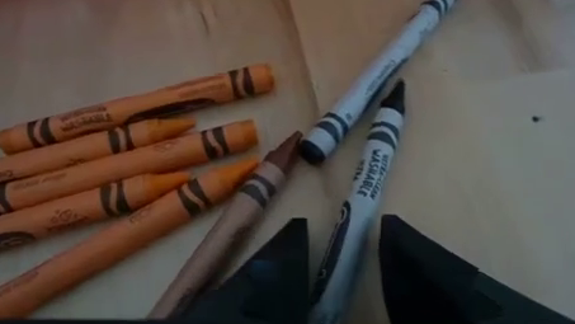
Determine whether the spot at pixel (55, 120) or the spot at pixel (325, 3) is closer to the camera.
The spot at pixel (55, 120).

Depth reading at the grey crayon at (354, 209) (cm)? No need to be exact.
About 11 cm.

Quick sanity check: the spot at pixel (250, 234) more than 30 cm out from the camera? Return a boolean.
False

